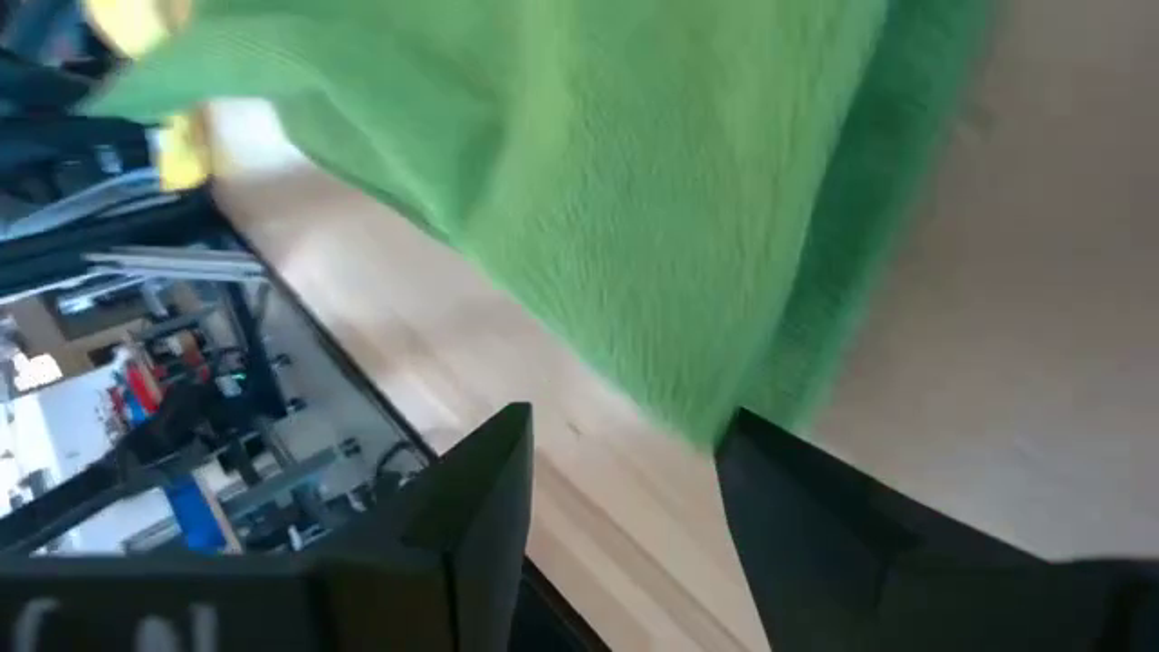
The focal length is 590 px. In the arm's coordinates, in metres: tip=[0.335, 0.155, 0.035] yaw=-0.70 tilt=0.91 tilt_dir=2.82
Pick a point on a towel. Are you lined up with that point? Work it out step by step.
Towel: at (658, 153)
Where the gripper would land if lowered vertically: (657, 406)
Gap right in the picture ≈ -0.021 m
Gap up in the picture ≈ 0.040 m
Picture right, in the arm's axes = (cos(yaw), sin(yaw)) = (cos(-0.70), sin(-0.70)) = (0.765, -0.644)
Picture up, in the arm's axes = (-sin(yaw), cos(yaw)) = (0.644, 0.765)
Move = gap right × picture right + gap up × picture up = -0.021 × (0.765, -0.644) + 0.040 × (0.644, 0.765) = (0.010, 0.044) m
Target = tip + move = (0.335, 0.155) + (0.010, 0.044) = (0.345, 0.199) m
Distance to move = √(0.010² + 0.044²) = 0.045 m
Lined up (within 0.02 m)? 0.045 ≥ 0.02, so no
